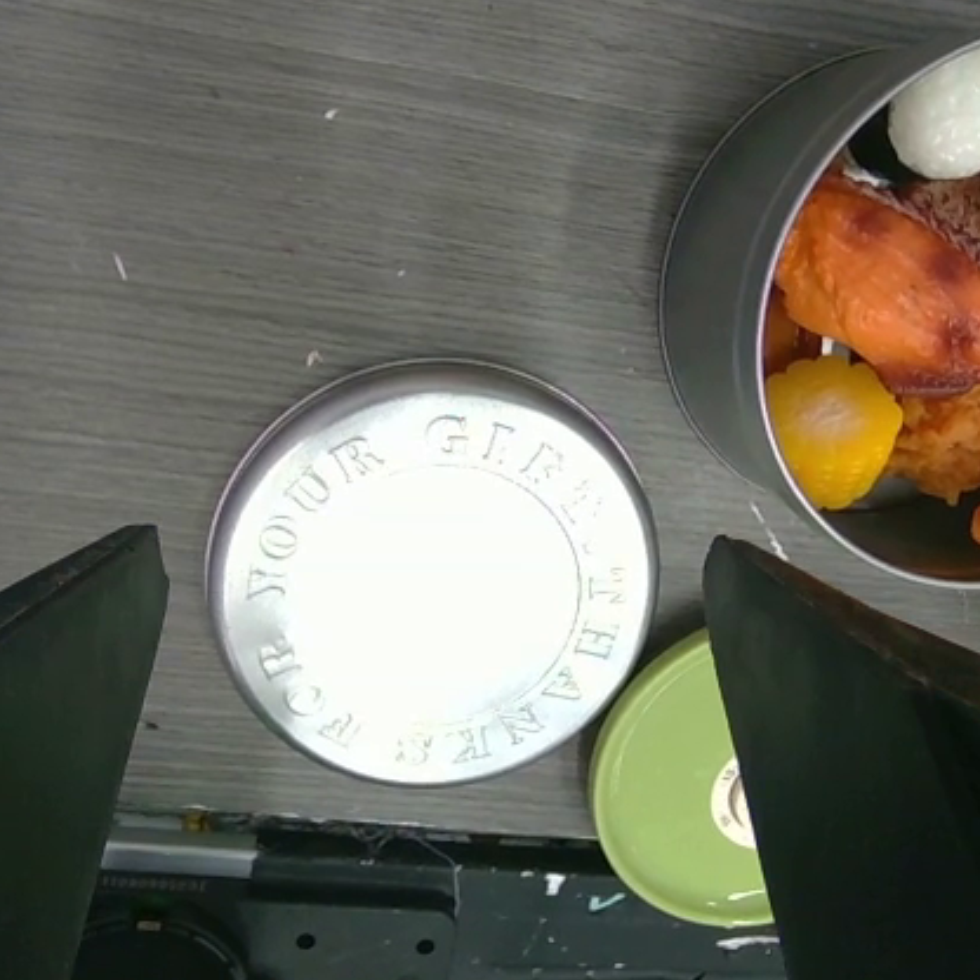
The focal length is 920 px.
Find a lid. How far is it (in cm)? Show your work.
Location: (432, 568)
Endpoints: (208, 572), (656, 572)
Size in pixels = 656 - 208 = 448 px
Real size ~ 13.0 cm
Distance from the camera = focal length * real size / size in pixels = 920 * 13.0 / 448 = 26.7 cm
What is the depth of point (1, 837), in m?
0.094
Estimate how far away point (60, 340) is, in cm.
24.9
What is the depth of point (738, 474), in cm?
28.3
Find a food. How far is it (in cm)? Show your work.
Location: (835, 418)
Endpoints: (800, 362), (870, 484)
Size in pixels = sqrt((870 - 800)**2 + (484 - 362)**2) = 141 px
Real size ~ 3.7 cm
Distance from the camera = focal length * real size / size in pixels = 920 * 3.7 / 141 = 24.1 cm
